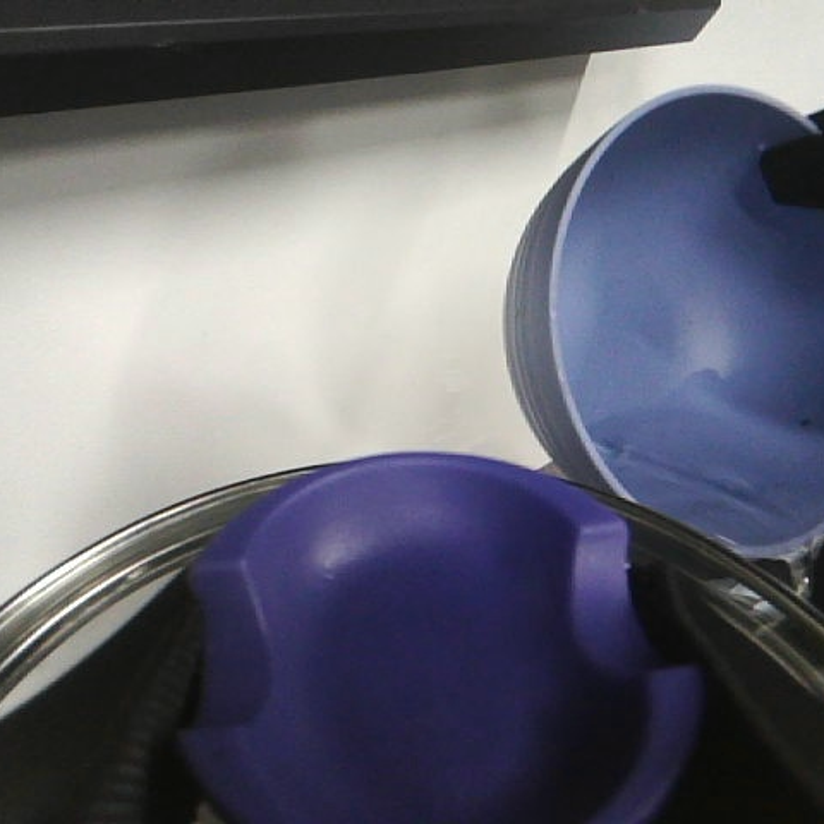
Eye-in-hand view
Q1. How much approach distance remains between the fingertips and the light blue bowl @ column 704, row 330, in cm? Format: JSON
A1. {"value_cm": 22.2}

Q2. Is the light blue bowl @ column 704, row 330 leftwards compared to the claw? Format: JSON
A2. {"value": false}

